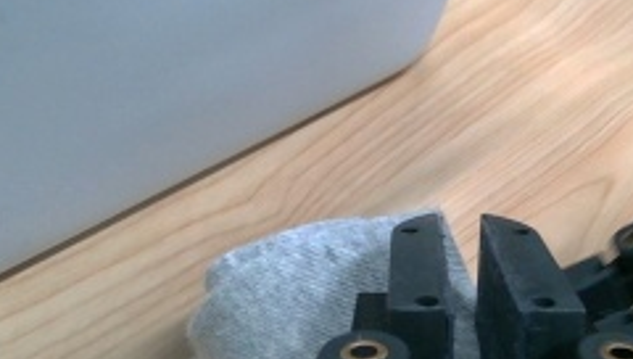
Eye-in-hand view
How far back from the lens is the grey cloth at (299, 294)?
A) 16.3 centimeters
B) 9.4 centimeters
B)
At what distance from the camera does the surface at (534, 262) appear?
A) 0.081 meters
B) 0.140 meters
A)
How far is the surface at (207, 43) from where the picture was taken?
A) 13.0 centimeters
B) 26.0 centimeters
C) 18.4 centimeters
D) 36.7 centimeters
A)
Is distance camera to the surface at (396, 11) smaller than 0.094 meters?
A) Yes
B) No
B)
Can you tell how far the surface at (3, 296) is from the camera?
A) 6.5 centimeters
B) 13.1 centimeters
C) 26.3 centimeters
B)
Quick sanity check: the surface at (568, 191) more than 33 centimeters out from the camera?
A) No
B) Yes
A)
